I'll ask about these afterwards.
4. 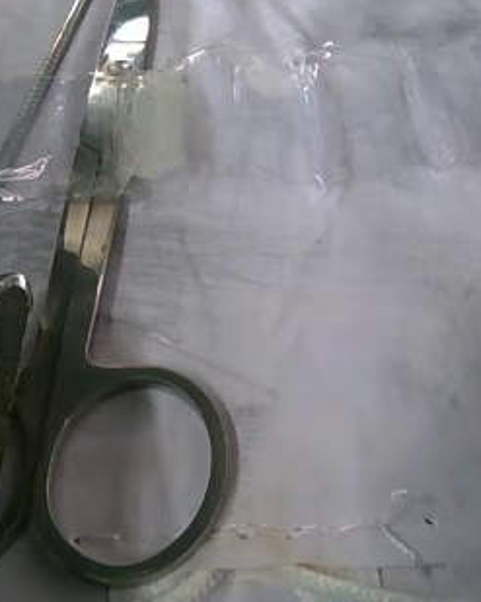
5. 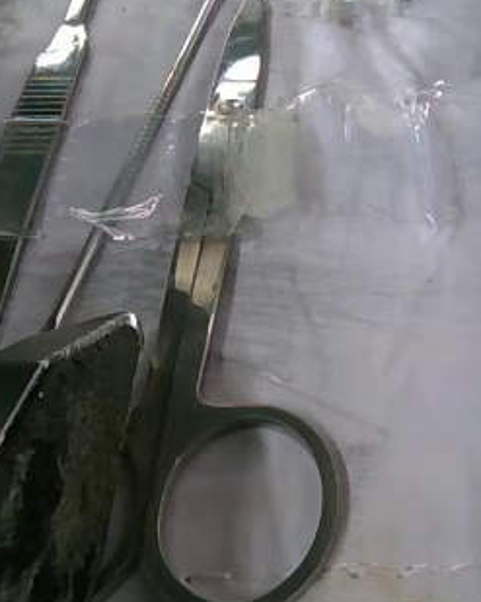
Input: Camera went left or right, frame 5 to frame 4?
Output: right
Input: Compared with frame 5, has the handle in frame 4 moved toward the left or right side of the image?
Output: left
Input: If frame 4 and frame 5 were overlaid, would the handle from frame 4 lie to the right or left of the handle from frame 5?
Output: left
